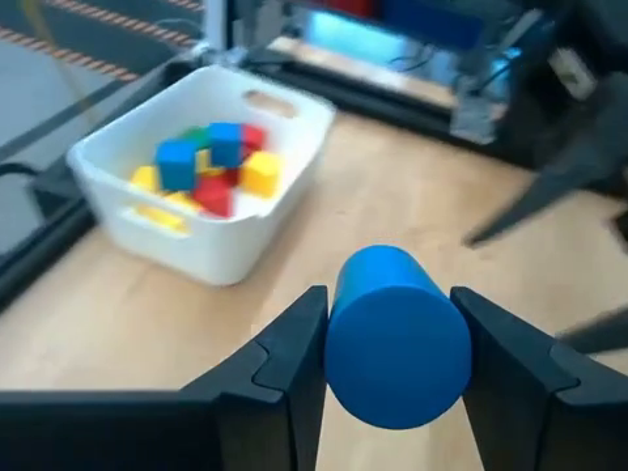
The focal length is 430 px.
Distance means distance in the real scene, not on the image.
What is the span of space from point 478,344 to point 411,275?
0.063 feet

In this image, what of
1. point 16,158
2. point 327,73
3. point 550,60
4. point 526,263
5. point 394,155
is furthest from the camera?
point 16,158

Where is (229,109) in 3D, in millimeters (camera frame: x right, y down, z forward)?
(-85, -129, 443)

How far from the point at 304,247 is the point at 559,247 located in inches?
10.97

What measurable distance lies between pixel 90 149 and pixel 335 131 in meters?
0.293

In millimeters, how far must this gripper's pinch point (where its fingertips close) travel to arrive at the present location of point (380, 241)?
299

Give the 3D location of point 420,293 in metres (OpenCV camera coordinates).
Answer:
(0.020, 0.011, 0.079)

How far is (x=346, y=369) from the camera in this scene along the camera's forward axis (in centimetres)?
8.2

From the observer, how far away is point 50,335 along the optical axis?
0.970 feet

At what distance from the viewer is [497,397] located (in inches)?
2.87

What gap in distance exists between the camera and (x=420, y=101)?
1.954 feet

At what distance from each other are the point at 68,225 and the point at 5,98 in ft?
6.843

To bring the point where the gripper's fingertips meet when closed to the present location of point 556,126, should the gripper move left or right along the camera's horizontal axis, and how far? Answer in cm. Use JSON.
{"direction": "right", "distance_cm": 8.8}

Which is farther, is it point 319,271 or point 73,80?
point 73,80

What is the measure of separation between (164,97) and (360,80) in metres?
0.321

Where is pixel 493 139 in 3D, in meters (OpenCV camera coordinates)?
(0.235, -0.126, 0.536)

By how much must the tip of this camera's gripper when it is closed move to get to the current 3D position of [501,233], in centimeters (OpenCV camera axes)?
(5.0, -2.1, 4.4)

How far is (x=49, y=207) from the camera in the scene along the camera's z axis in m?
0.824

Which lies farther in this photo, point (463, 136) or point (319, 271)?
point (463, 136)

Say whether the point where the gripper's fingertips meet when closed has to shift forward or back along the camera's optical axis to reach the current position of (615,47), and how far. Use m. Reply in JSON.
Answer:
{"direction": "forward", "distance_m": 0.041}

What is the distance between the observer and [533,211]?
5.86 inches

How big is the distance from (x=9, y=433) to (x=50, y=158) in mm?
1967

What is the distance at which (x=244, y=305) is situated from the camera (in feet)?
1.091

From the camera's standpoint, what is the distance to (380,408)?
0.083 m

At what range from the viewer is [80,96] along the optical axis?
205.2cm

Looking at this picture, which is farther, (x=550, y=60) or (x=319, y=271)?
(x=319, y=271)

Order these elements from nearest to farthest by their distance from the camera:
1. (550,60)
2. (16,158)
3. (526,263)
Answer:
(550,60), (526,263), (16,158)
